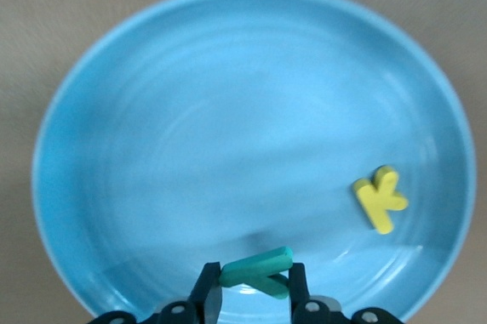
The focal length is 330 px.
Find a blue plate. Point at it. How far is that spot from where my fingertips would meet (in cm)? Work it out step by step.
Where the fingertips would meet: pixel (254, 281), depth ≈ 16.4 cm
Blue plate: pixel (212, 119), depth ≈ 15.4 cm
Forward = object depth − fingertip depth = 15.4 − 16.4 = -1.0 cm
Right of the fingertips ≈ -1.9 cm
Down from the fingertips ≈ -8.0 cm
Straight-line distance = √(forward² + right² + down²) = √((-1.0)² + (-1.9)² + (-8.0)²) = 8.3 cm
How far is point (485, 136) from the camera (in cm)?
16.8
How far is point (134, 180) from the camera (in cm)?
15.9
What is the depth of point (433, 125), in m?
0.15
